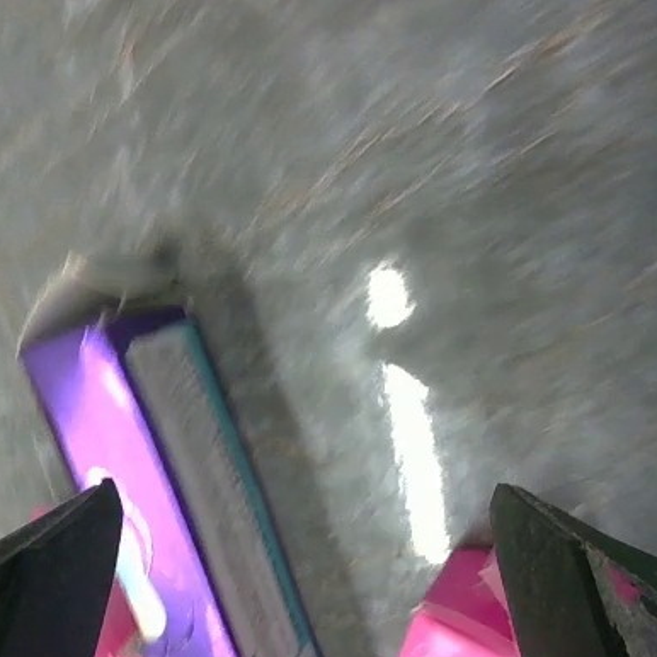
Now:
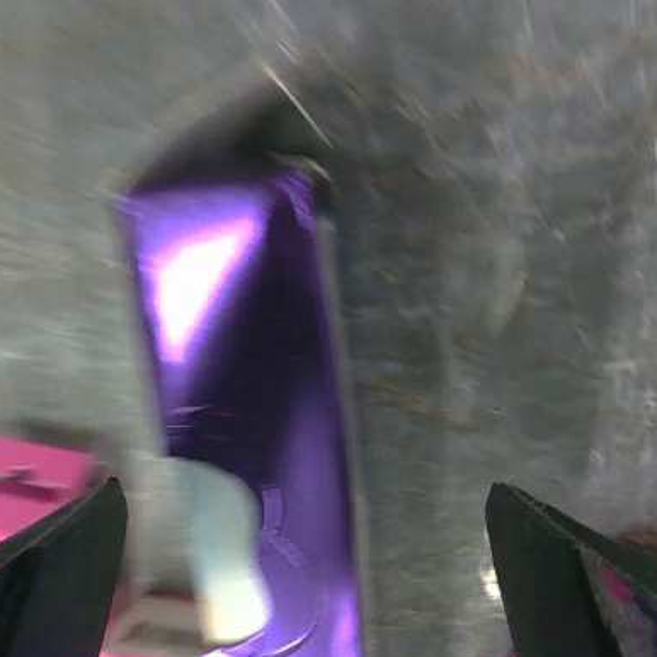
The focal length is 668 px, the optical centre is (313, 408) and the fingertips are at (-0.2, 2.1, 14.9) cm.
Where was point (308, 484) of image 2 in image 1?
[167, 521]
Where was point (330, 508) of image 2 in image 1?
[183, 538]
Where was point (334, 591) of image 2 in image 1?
[198, 598]
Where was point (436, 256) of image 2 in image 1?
[270, 339]
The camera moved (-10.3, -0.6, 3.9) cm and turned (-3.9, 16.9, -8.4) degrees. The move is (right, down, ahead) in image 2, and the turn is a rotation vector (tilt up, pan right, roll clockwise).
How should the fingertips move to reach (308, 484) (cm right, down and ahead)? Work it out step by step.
In image 1: (167, 521)
Lens distortion: small
Corrected for the turn = (167, 521) rotated by (3.9, -16.9, 8.4) degrees = (-72, 445)
Parallax in x = -72 - 308 = -380 px
Pixels from centre = -72 - 313 = -385 px
Depth = (focal length * move right - pixels from centre * move ahead) / parallax = (668 * (-10.3) - (-385) * 3.9) / (-380) = (-6880.4 - (-1501.5)) / (-380) = -5378.9 / (-380) = 14.2 cm
Right of the camera = (x - centre x) * depth / focal length = (308 - 313) * 14.2 / 668 = -0.1 cm
Down from the camera = (y - centre y) * depth / focal length = (484 - 408) * 14.2 / 668 = 1.6 cm
Offset = (right, down, depth) - fingertips = (-0.1, 1.6, 14.2) - (-0.2, 2.1, 14.9) = (0.1, -0.5, -0.7) cm
If I closed now, would that point be between the fingertips? yes
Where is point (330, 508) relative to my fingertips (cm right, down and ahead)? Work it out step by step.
In image 1: (183, 538)
Lens distortion: small
Corrected for the turn = (183, 538) rotated by (3.9, -16.9, 8.4) degrees = (-55, 465)
Parallax in x = -55 - 330 = -385 px
Pixels from centre = -55 - 313 = -368 px
Depth = (focal length * move right - pixels from centre * move ahead) / parallax = (668 * (-10.3) - (-368) * 3.9) / (-385) = (-6880.4 - (-1435.2)) / (-385) = -5445.2 / (-385) = 14.1 cm
Right of the camera = (x - centre x) * depth / focal length = (330 - 313) * 14.1 / 668 = 0.4 cm
Down from the camera = (y - centre y) * depth / focal length = (508 - 408) * 14.1 / 668 = 2.1 cm
Offset = (right, down, depth) - fingertips = (0.4, 2.1, 14.1) - (-0.2, 2.1, 14.9) = (0.6, 0.0, -0.8) cm
If I closed now, would that point be between the fingertips? yes
